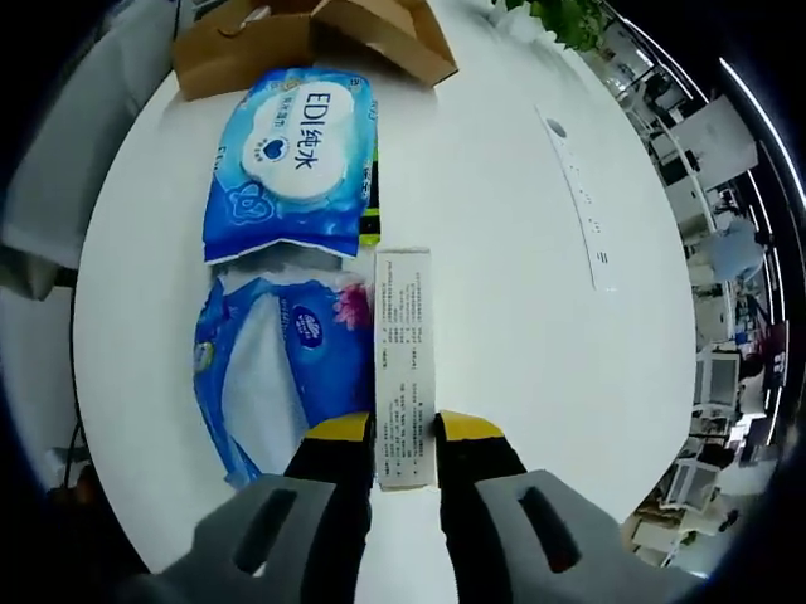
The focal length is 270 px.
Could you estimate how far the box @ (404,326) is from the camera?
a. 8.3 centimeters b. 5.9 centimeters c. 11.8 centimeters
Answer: c.
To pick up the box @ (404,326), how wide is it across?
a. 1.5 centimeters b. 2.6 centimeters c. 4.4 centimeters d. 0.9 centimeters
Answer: b.
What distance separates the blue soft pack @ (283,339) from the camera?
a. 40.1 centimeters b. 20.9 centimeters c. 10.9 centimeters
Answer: c.
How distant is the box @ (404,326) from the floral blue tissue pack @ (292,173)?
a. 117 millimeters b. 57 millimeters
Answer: a.
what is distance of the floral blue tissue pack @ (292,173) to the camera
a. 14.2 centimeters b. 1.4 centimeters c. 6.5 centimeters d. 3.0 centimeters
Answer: a.
